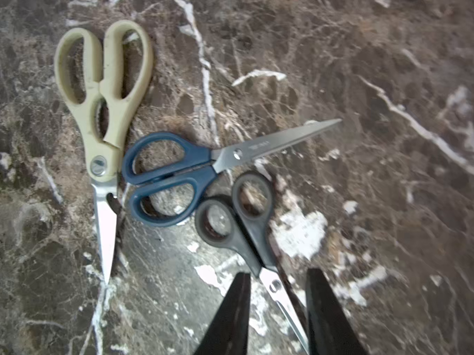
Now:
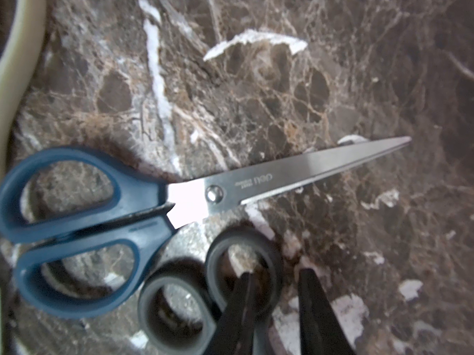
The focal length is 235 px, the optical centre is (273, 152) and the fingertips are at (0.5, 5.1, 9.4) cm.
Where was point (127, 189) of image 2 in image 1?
[192, 152]
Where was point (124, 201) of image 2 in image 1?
[190, 158]
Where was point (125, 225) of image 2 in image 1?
[190, 171]
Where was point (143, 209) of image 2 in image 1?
[200, 163]
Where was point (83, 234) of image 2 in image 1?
[167, 177]
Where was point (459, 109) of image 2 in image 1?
[367, 103]
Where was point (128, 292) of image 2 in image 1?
[189, 210]
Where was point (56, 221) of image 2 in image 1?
[153, 170]
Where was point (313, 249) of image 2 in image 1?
[293, 185]
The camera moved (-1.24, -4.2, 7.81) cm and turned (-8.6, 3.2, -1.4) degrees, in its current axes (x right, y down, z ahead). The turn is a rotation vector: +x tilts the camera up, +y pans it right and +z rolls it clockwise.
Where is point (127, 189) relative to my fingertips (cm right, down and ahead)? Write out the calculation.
In image 1: (192, 152)
Lens distortion: small
With the camera's turn undone = (192, 152) rotated by (8.6, -3.2, 1.4) degrees = (176, 114)
Shift in y = 114 − 189 = -75 px
Pixels from centre = 114 − 152 = -38 px
Depth = (focal length × move down − pixels from centre × move ahead) ÷ shift = (235 × (-4.2) − (-38) × 7.81) ÷ (-75) = (-987 − (-296.78)) ÷ (-75) = -690.22 ÷ (-75) = 9.2 cm
Right of the camera = (x − centre x) × depth ÷ focal length = (127 − 273) × 9.2 ÷ 235 = -5.7 cm
Down from the camera = (y − centre y) × depth ÷ focal length = (189 − 152) × 9.2 ÷ 235 = 1.4 cm
Offset = (right, down, depth) − fingertips = (-5.7, 1.4, 9.2) − (0.5, 5.1, 9.4) = (-6.2, -3.7, -0.2) cm
Would closing now pinch that exact spot? no
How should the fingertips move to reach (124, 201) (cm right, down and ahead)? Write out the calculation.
In image 1: (190, 158)
Lens distortion: small
With the camera's turn undone = (190, 158) rotated by (8.6, -3.2, 1.4) degrees = (174, 120)
Shift in y = 120 − 201 = -81 px
Pixels from centre = 120 − 152 = -32 px
Depth = (focal length × move down − pixels from centre × move ahead) ÷ shift = (235 × (-4.2) − (-32) × 7.81) ÷ (-81) = (-987 − (-249.92)) ÷ (-81) = -737.08 ÷ (-81) = 9.1 cm
Right of the camera = (x − centre x) × depth ÷ focal length = (124 − 273) × 9.1 ÷ 235 = -5.8 cm
Down from the camera = (y − centre y) × depth ÷ focal length = (201 − 152) × 9.1 ÷ 235 = 1.9 cm
Offset = (right, down, depth) − fingertips = (-5.8, 1.9, 9.1) − (0.5, 5.1, 9.4) = (-6.3, -3.2, -0.3) cm
Would closing now pinch that exact spot? no
